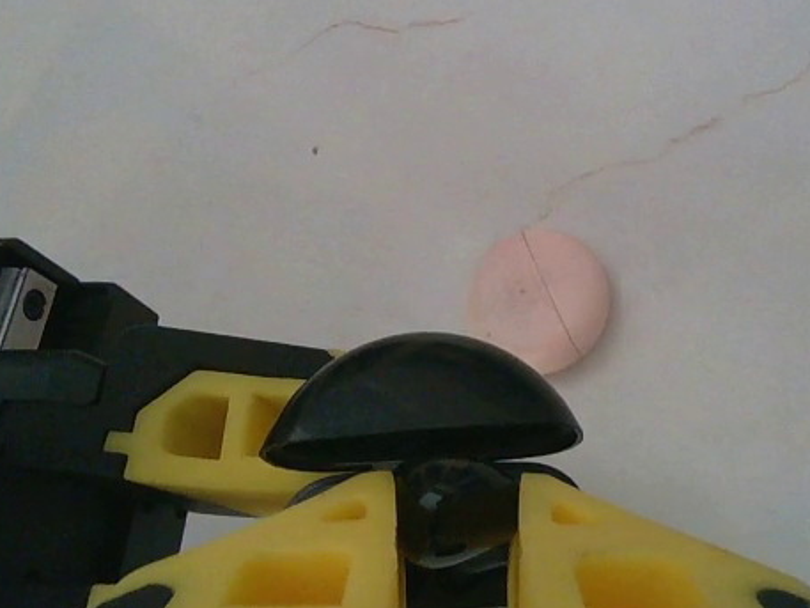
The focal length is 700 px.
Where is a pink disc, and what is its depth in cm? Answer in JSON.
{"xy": [539, 300], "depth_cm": 22.1}
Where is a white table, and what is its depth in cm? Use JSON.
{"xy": [420, 16], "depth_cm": 31.5}
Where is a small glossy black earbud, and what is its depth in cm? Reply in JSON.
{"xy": [454, 502], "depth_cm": 8.7}
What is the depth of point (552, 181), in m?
0.258
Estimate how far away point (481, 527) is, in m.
0.089
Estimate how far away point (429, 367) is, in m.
0.097
